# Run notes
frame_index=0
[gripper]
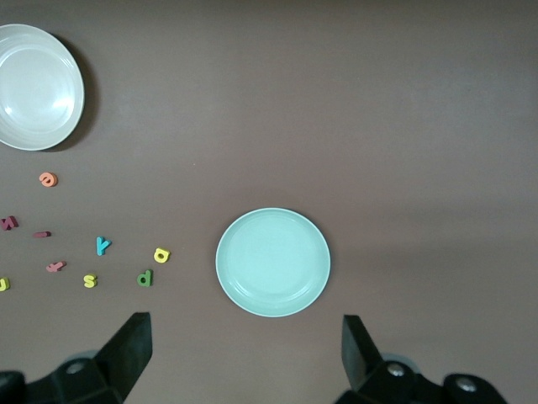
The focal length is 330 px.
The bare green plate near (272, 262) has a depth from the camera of 58.5 centimetres.
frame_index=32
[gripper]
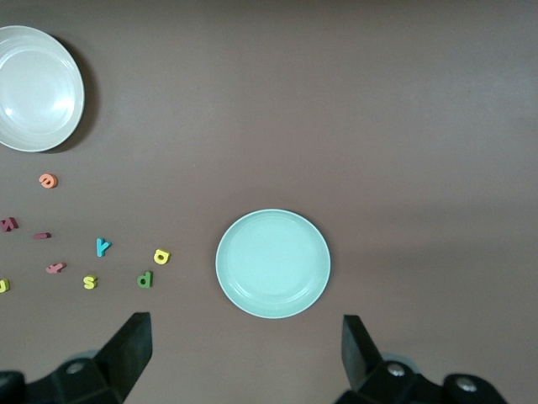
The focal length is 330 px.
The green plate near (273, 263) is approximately 20.0 centimetres in width.
